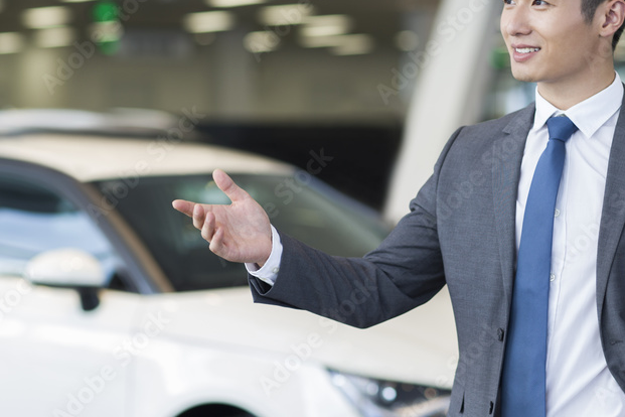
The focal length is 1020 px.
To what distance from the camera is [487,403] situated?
1666 mm

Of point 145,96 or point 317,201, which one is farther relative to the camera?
point 145,96

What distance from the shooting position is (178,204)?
1657mm

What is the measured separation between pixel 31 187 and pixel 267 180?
885mm

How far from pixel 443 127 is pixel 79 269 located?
4.58 m

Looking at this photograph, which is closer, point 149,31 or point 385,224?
point 385,224

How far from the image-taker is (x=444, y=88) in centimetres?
768

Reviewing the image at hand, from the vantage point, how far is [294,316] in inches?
128

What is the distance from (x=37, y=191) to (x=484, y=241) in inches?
96.1

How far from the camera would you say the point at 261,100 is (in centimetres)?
2619

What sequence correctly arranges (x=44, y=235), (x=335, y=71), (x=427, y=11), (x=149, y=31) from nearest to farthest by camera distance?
(x=44, y=235)
(x=427, y=11)
(x=149, y=31)
(x=335, y=71)

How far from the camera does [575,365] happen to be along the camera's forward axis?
64.1 inches

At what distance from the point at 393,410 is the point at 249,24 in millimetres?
20520

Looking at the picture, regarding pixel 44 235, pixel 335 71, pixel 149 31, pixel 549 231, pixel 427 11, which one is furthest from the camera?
pixel 335 71

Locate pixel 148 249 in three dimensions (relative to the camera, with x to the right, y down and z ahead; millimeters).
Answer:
(-561, 140, 3547)

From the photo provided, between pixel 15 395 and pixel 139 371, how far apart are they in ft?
1.70

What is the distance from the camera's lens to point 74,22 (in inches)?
842

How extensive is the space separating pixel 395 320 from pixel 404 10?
17.3m

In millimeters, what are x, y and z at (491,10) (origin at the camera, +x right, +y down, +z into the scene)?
(1383, -1528, 7843)

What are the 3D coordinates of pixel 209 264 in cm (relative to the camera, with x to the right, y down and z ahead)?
(-36, 20, 364)

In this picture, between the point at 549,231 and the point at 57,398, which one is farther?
the point at 57,398

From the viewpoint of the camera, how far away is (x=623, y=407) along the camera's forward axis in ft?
5.29

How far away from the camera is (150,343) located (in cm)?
332
